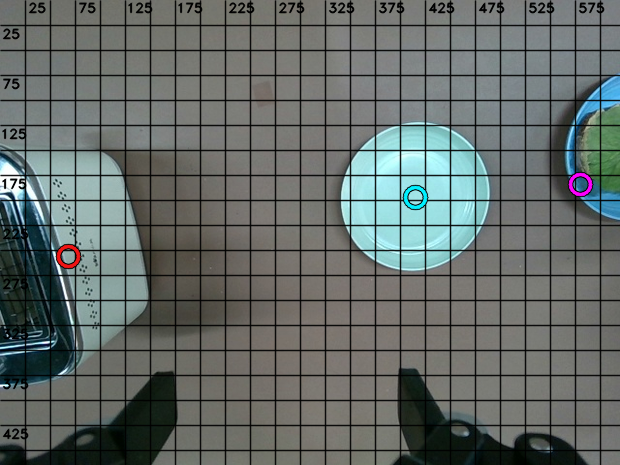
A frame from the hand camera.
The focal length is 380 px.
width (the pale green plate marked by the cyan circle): 20.2 centimeters.
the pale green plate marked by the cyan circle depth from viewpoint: 52.0 centimeters.
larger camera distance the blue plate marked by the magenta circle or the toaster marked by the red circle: The blue plate.
